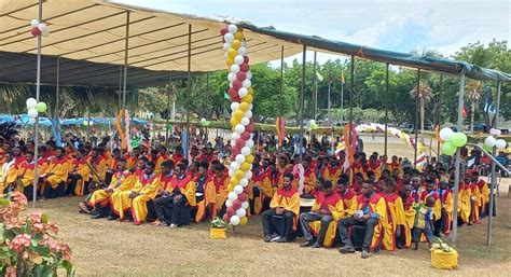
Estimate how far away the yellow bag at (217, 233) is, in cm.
990.6
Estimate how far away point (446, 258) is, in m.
8.203
